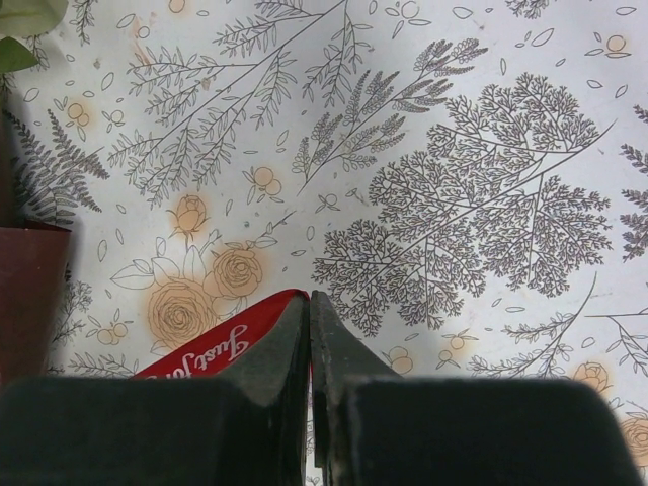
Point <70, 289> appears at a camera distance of 24 cm.
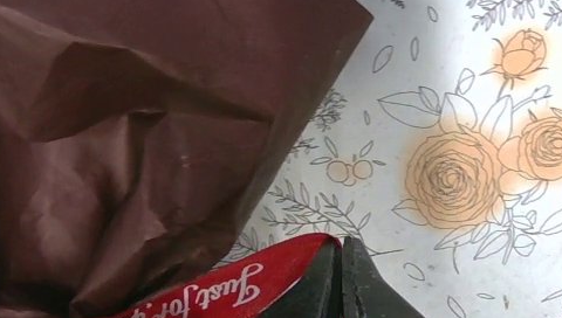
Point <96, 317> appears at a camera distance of 19 cm.
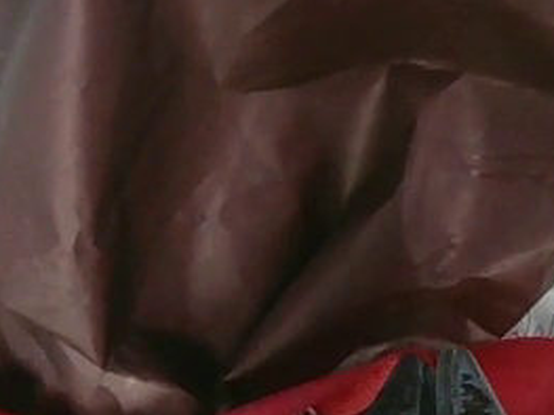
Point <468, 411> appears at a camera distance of 11 cm.
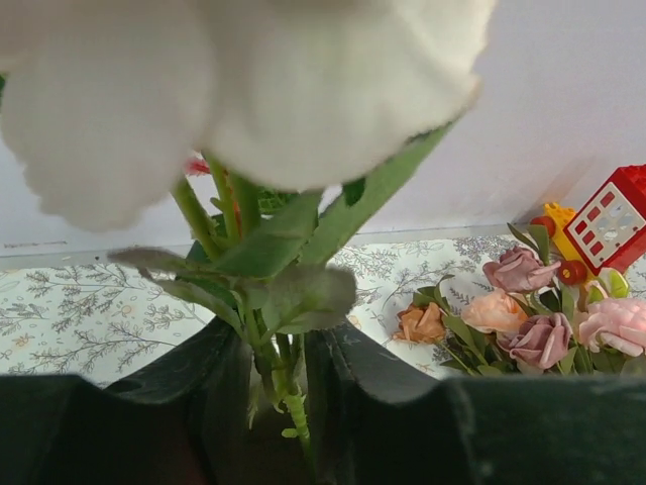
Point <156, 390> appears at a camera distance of 6 cm.
